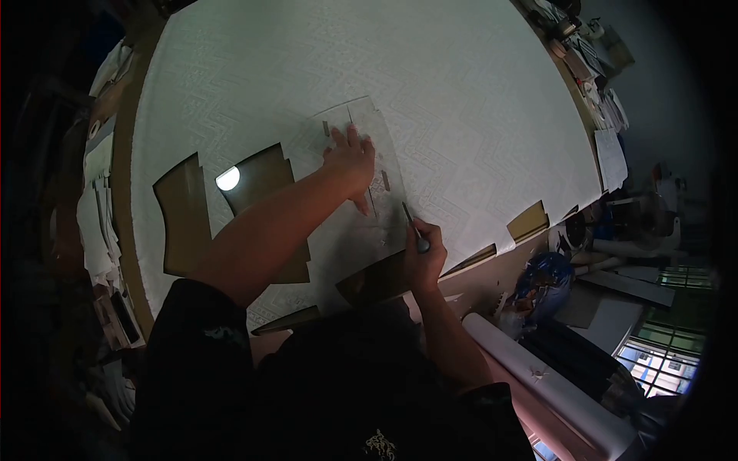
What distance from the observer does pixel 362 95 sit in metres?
0.456

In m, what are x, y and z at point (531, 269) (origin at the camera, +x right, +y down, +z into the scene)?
(1.275, 0.345, 1.459)

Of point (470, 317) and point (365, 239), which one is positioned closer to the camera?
point (365, 239)

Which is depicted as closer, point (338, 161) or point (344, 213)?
point (338, 161)

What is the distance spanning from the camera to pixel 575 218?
62.35 inches

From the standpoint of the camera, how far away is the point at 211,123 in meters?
0.419

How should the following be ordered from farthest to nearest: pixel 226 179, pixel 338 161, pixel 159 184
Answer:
1. pixel 226 179
2. pixel 159 184
3. pixel 338 161

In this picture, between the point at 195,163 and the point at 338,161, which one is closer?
the point at 338,161

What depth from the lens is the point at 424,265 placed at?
381mm

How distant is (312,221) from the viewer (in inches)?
10.58

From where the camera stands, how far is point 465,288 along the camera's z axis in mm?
1388

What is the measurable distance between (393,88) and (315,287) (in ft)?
1.500

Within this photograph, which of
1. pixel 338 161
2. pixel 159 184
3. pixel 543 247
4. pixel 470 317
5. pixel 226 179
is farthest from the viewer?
pixel 226 179

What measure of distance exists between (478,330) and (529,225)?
0.926 m

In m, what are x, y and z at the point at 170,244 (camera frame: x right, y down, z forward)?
(-0.444, 0.045, 0.400)

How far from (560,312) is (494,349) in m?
0.883

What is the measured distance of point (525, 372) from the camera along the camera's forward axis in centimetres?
75.1

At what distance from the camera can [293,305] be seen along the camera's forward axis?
0.426 m

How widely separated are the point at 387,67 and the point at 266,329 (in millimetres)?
644

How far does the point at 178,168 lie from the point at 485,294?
175.0 cm

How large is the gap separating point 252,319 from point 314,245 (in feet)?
0.683

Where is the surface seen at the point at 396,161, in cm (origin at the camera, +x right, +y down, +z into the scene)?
(6.3, -12.6, 45.9)

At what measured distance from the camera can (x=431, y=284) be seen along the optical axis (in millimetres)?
396
